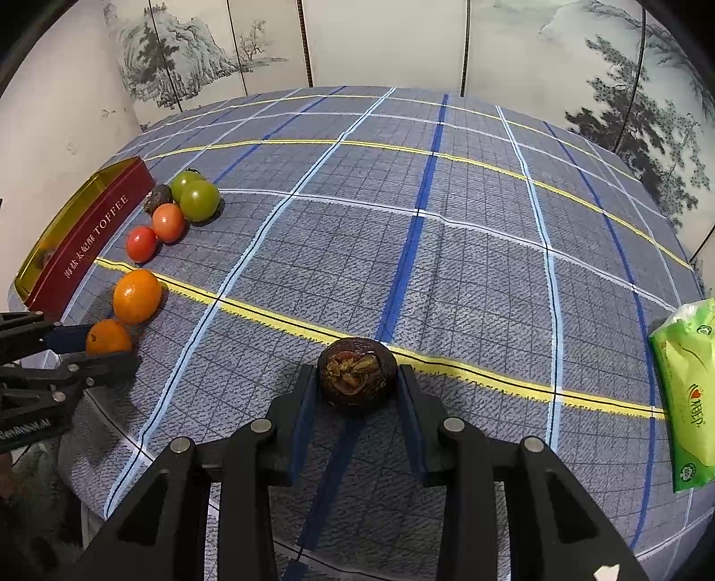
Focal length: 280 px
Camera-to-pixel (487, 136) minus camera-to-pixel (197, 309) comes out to 12 cm.
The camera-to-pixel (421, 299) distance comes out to 15 cm.
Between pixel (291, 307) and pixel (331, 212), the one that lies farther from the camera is pixel (331, 212).
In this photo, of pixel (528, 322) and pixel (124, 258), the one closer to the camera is pixel (528, 322).
